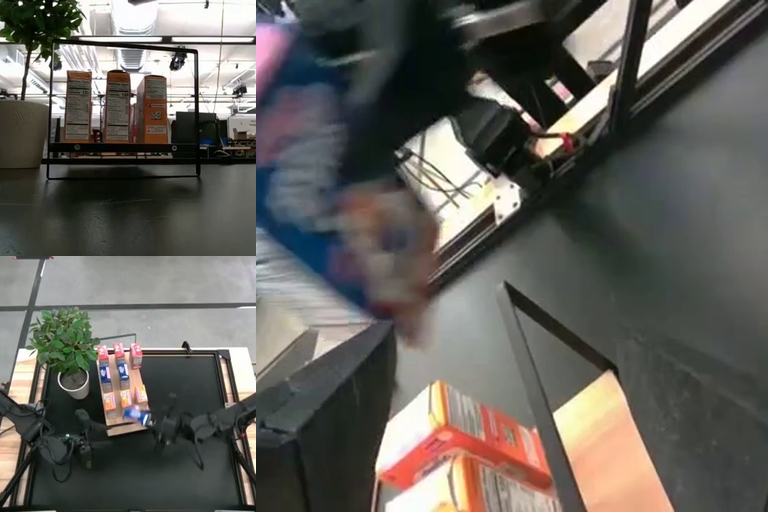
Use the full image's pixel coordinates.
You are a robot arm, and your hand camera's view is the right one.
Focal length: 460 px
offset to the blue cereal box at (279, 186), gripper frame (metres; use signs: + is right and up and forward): -0.073, 0.026, 0.056
